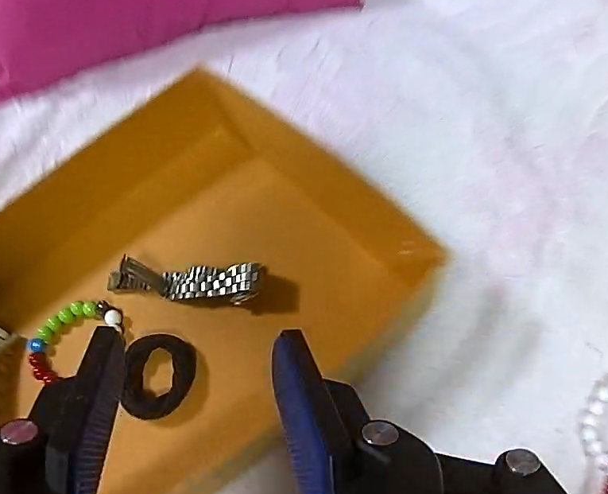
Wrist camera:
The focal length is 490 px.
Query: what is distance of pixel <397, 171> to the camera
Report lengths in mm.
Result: 328 mm
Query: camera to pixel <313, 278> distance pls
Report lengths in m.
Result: 0.279 m
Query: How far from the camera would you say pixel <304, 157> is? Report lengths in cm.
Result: 27.3 cm
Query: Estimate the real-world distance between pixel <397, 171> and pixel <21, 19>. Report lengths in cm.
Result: 34.0 cm
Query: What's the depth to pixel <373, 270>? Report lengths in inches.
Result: 11.0 in
